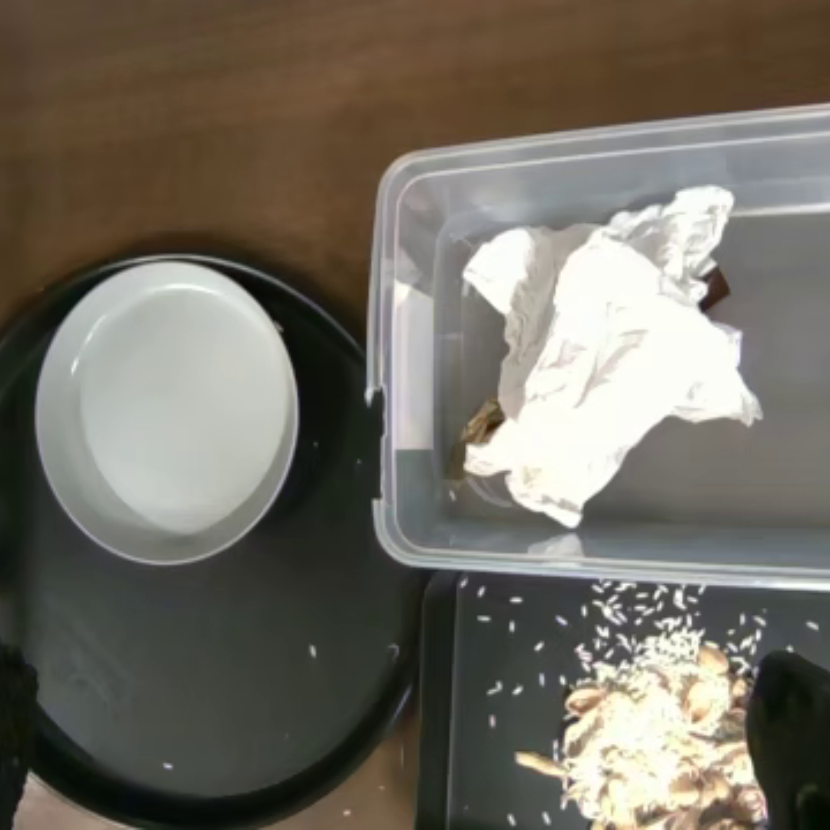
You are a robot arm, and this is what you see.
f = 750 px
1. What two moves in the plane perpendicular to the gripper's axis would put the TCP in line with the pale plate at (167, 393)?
The gripper should go 14.5 cm to the left and 11.8 cm down.
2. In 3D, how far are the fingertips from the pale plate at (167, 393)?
The gap is 41.7 cm.
